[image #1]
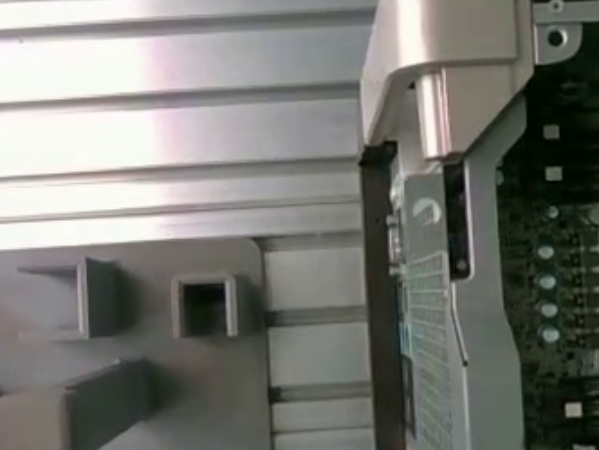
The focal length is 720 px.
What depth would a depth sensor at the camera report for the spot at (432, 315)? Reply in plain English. 25.6 cm, roughly.
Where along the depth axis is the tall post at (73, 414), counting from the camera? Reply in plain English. It's about 23.5 cm away.
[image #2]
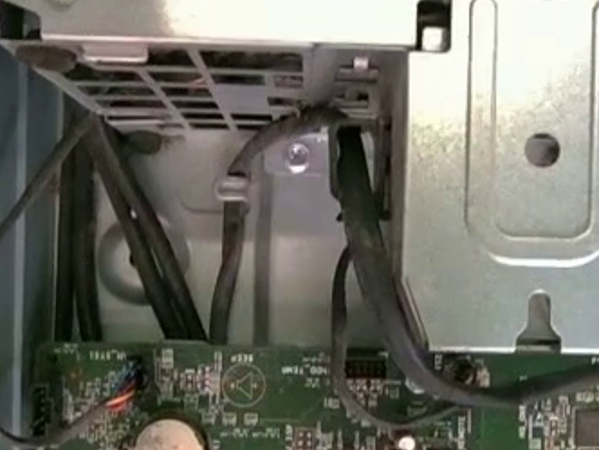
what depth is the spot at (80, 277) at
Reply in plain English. The camera is 22.2 cm from the spot at (80, 277).
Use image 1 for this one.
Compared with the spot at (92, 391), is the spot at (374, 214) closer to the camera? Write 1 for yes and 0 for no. 0
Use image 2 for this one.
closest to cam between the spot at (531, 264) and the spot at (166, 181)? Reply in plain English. The spot at (531, 264) is nearer.
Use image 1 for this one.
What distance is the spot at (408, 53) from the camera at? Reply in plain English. Approximately 21.9 cm.
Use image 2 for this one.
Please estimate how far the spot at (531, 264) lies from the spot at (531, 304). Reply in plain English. It's about 0.7 cm.
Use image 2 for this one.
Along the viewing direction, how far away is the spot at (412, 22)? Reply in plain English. 13.1 cm.
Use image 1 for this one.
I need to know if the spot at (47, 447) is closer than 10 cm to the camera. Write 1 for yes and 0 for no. 0
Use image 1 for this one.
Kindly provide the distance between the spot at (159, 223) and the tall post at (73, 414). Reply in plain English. My estimate is 16.1 cm.
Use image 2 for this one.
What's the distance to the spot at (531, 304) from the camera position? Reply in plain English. Around 12.6 cm.
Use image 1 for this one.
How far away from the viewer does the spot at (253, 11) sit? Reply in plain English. About 39.2 cm.
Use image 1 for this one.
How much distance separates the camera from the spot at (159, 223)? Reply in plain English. That's 38.3 cm.
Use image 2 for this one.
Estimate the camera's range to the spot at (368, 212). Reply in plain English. 13.9 cm or so.
